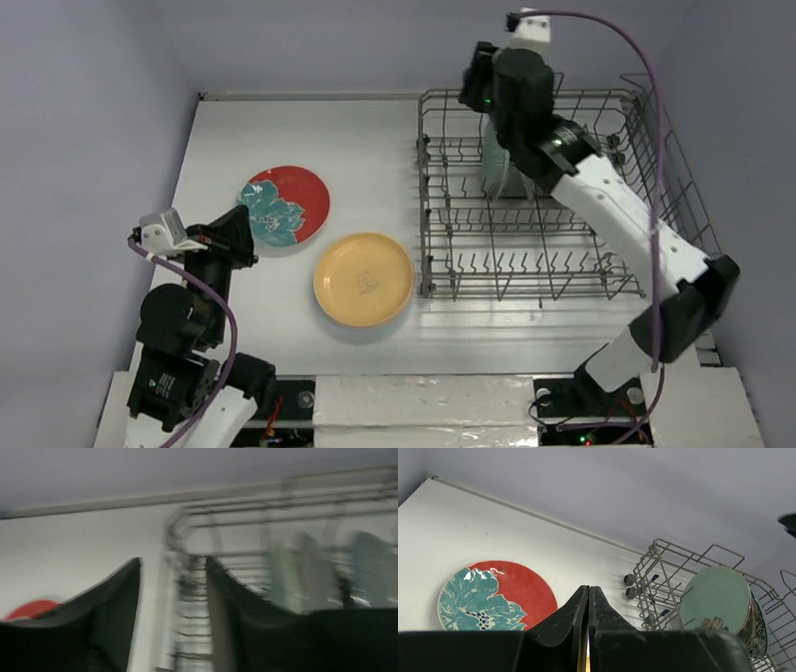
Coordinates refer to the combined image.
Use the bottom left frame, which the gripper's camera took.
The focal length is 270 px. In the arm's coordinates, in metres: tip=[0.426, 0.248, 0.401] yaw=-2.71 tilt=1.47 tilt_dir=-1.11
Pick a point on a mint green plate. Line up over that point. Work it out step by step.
Mint green plate: at (285, 571)
Where the gripper would land: (241, 661)
Gap right in the picture ≈ 0.095 m
Gap up in the picture ≈ 0.139 m
Picture right, in the arm's axes = (cos(yaw), sin(yaw)) = (cos(-2.71), sin(-2.71)) = (-0.908, -0.418)
Picture up, in the arm's axes = (-sin(yaw), cos(yaw)) = (0.418, -0.908)
Move = gap right · picture right + gap up · picture up = 0.095 · (-0.908, -0.418) + 0.139 · (0.418, -0.908) = (-0.028, -0.166) m
Target = tip + move = (0.426, 0.248) + (-0.028, -0.166) = (0.398, 0.082) m
Distance to move = √((-0.028)² + (-0.166)²) = 0.168 m
Lined up before the move (within 0.02 m)? 0.168 ≥ 0.02, so no
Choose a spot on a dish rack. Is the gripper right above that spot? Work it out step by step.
Dish rack: at (236, 509)
Where the gripper would land: (241, 661)
Gap right in the picture ≈ 0.026 m
Gap up in the picture ≈ 0.283 m
Picture right, in the arm's axes = (cos(yaw), sin(yaw)) = (cos(-2.71), sin(-2.71)) = (-0.908, -0.418)
Picture up, in the arm's axes = (-sin(yaw), cos(yaw)) = (0.418, -0.908)
Move = gap right · picture right + gap up · picture up = 0.026 · (-0.908, -0.418) + 0.283 · (0.418, -0.908) = (0.095, -0.268) m
Target = tip + move = (0.426, 0.248) + (0.095, -0.268) = (0.521, -0.020) m
Distance to move = √(0.095² + (-0.268)²) = 0.284 m
Lined up (within 0.02 m)? 0.284 ≥ 0.02, so no
